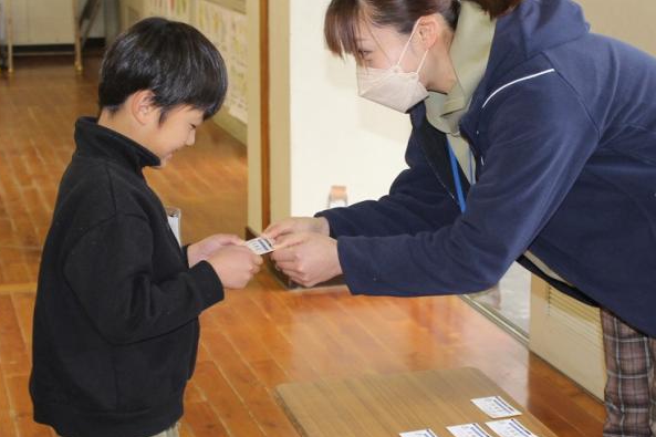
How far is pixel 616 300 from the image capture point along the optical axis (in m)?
2.00

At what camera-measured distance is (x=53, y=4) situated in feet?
36.0

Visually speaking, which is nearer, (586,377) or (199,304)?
(199,304)

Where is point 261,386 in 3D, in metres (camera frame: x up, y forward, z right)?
(-0.51, 3.73, -0.20)

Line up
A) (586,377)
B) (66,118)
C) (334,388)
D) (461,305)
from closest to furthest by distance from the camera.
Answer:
(334,388) → (586,377) → (461,305) → (66,118)

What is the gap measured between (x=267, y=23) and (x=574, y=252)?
9.88 feet

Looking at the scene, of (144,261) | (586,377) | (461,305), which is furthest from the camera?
(461,305)

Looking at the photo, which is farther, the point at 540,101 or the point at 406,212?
the point at 406,212

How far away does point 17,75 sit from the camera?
10.2 meters

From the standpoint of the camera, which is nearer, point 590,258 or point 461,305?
point 590,258

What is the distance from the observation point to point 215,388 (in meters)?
3.70

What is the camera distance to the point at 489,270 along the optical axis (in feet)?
6.09

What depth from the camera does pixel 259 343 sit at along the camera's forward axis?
4.11 meters

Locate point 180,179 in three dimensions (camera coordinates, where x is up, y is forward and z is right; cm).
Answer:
(21, 659, -79)

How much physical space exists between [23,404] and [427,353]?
1.29 m

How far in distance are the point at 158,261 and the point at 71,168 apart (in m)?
0.18

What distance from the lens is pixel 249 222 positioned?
5359 millimetres

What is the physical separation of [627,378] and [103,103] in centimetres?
109

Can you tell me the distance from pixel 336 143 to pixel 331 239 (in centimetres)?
264

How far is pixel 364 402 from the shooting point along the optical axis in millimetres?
1961

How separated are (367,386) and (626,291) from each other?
0.46 meters

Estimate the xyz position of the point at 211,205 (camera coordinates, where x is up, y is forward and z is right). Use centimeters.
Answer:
(6, 601, -57)

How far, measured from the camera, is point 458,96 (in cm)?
191
